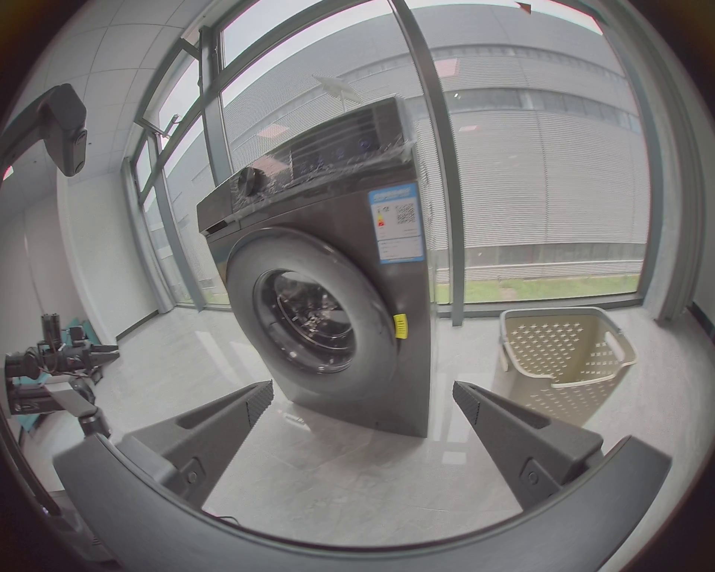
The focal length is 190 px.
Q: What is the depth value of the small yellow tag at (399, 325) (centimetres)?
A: roughly 33.9 cm
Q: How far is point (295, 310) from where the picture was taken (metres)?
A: roughly 0.516 m
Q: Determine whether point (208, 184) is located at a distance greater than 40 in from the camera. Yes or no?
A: yes
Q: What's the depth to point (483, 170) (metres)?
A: roughly 0.712 m
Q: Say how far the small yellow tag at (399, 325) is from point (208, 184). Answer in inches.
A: roughly 74.8 in
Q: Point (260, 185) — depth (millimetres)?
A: roughly 310 mm
